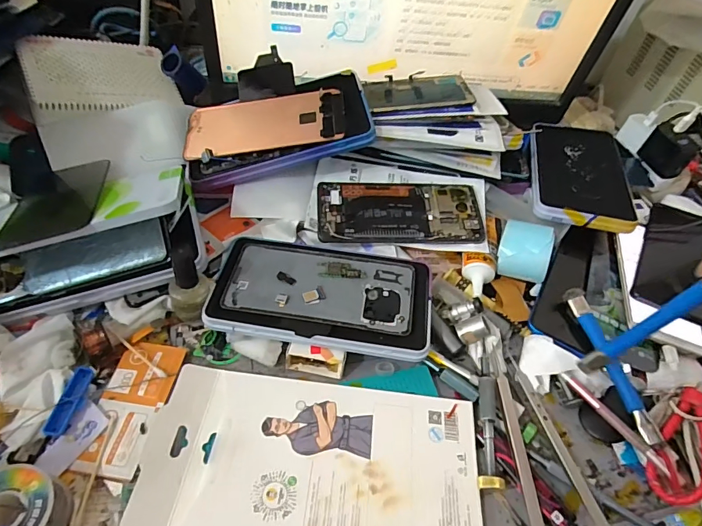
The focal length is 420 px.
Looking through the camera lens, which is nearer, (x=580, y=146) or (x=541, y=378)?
(x=541, y=378)

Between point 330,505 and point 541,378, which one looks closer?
point 330,505

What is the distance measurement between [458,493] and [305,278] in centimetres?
20.4

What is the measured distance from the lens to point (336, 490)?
293mm

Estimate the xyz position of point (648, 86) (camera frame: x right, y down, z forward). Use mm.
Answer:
(426, -253, 607)

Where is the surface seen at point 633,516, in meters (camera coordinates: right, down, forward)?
(0.200, 0.179, 0.299)

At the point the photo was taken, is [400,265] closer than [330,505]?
No

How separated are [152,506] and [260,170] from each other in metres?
0.289

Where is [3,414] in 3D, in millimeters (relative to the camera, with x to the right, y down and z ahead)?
(-256, 112, 313)

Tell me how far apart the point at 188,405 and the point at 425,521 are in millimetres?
188

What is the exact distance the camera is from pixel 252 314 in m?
0.356

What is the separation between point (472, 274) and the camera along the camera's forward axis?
399 mm

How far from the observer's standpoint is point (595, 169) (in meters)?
0.492

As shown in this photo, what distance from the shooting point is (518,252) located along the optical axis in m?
0.395

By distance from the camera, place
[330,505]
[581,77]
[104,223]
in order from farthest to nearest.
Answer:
[581,77] → [104,223] → [330,505]

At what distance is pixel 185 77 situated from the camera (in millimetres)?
495

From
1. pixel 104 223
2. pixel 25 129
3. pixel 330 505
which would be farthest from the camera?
pixel 25 129

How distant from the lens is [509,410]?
332mm

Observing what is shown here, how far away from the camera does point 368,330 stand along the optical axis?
1.149ft

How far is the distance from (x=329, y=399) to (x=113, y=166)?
300 millimetres

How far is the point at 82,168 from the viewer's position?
425 millimetres

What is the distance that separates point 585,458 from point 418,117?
0.344 meters

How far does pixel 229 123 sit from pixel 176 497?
343 millimetres
